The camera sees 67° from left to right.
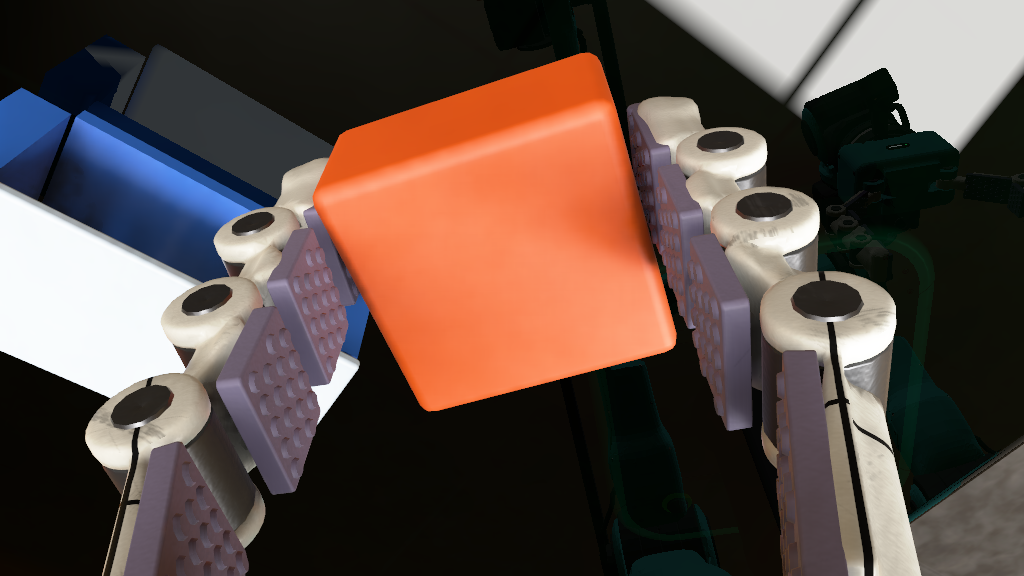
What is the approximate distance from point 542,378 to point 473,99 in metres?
0.056

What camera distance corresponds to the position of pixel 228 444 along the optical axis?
105 mm

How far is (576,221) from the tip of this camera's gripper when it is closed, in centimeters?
2.0

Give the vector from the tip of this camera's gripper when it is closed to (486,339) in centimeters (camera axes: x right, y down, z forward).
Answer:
(-0.2, 2.3, 0.1)

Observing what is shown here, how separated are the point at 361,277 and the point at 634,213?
5.1 cm

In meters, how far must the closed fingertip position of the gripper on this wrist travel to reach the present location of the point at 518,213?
0.015

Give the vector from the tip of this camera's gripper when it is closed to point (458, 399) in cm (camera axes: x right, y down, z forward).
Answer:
(-0.8, 3.6, 1.0)

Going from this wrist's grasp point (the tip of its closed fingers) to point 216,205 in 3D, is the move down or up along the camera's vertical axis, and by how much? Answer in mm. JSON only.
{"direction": "up", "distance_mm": 23}

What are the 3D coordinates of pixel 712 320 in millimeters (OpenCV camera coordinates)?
(27, 4, 103)

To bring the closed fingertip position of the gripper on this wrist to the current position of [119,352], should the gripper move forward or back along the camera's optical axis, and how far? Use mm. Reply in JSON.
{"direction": "forward", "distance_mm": 149}

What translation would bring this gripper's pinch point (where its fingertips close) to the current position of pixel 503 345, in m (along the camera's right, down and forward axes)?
(0.002, 0.025, 0.002)

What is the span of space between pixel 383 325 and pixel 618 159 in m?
0.055

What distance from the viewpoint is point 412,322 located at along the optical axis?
0.486 ft

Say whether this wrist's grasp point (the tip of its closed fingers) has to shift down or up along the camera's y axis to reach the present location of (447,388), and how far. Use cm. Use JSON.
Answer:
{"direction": "down", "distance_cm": 3.4}

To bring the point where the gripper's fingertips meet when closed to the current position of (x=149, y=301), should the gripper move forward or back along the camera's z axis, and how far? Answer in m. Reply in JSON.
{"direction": "forward", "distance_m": 0.136}

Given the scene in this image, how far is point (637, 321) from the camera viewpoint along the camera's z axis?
14.8 cm

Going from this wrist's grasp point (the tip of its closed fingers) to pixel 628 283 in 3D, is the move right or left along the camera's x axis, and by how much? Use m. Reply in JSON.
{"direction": "right", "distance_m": 0.025}

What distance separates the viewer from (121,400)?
3.93 inches

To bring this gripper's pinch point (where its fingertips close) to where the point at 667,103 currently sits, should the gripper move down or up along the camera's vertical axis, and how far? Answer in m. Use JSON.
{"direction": "up", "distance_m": 0.022}

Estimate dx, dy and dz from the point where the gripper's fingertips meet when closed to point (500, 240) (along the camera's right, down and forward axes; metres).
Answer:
(0.001, 0.005, -0.011)
